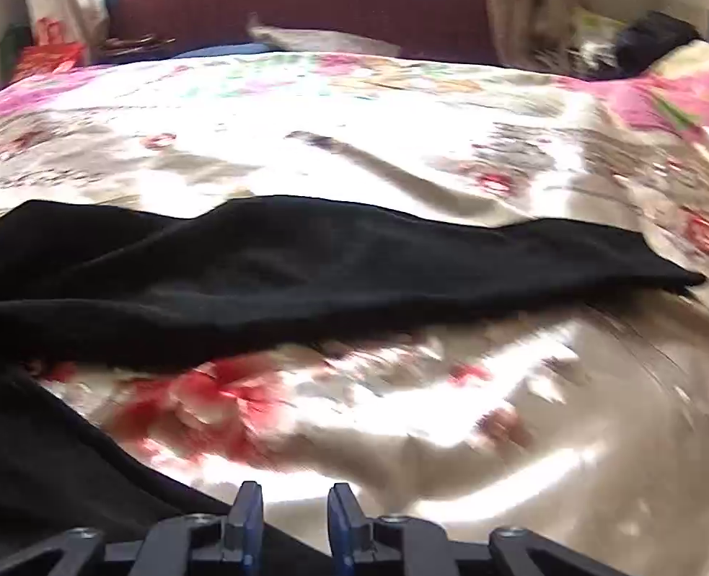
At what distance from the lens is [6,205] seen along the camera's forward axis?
19.91 inches

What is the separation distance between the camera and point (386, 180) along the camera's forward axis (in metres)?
0.553

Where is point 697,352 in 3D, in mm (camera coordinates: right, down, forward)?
(261, 38, 344)

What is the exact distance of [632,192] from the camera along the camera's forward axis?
0.573 m

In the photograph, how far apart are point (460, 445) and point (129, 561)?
22.0cm

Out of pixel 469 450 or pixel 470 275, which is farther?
pixel 470 275

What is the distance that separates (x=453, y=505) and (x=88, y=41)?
2.389 metres

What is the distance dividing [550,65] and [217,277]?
186.0 cm

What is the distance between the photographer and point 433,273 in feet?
1.306

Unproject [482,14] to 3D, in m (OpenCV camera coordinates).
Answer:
(0.519, -1.070, 1.859)

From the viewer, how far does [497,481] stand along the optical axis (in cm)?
24.9

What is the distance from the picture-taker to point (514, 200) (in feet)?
1.753

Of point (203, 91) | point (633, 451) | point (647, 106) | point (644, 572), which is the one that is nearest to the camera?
point (644, 572)

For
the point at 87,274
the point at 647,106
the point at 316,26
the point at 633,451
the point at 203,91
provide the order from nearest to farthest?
the point at 633,451
the point at 87,274
the point at 647,106
the point at 203,91
the point at 316,26

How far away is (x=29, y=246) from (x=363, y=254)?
0.875 feet

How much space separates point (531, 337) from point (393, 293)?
0.099 m

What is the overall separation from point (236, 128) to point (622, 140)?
533mm

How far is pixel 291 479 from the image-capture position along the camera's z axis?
0.247 m

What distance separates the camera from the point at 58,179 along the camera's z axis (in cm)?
56.8

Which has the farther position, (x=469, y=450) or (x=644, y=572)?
(x=469, y=450)

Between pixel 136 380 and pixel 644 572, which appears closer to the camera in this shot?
pixel 644 572

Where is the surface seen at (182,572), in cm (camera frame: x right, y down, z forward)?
(-2.5, 4.2, 6.9)

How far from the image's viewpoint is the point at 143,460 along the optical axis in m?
0.246
